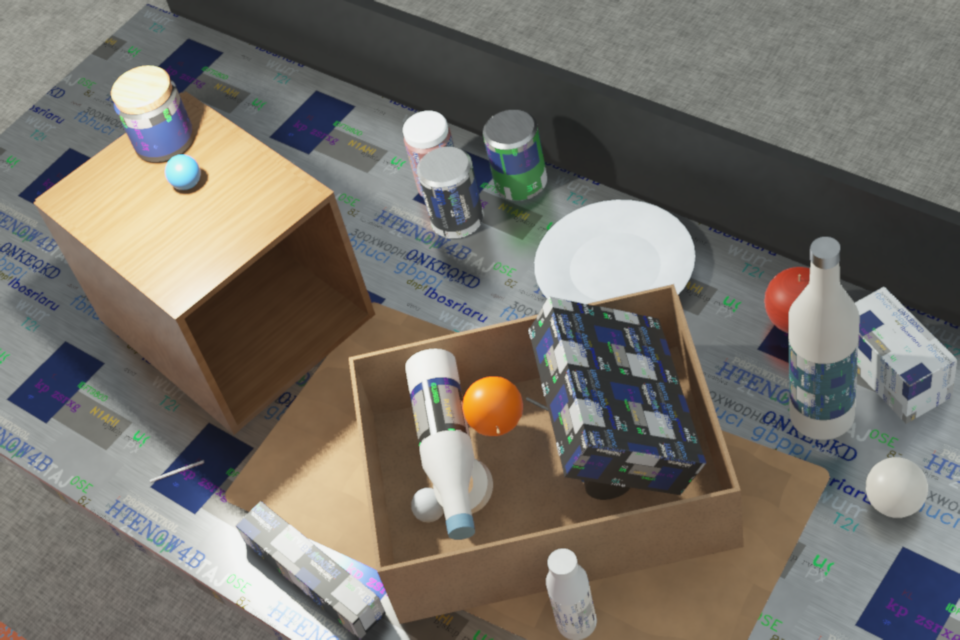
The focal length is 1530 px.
What's the z-distance of the ball at (426, 506) from the camera? Reply in plain English. Depth: 1.78 m.
closer one? the box at (902, 357) / the plate at (613, 252)
Reply in plain English. Pretty sure it's the box.
How far is the bottle at (443, 434) from me, looking through this camera? Reply in plain English. The bottle at (443, 434) sits about 1.73 m away.
Estimate depth: the surface at (589, 472). Reply in plain English. The depth is 1.64 m.
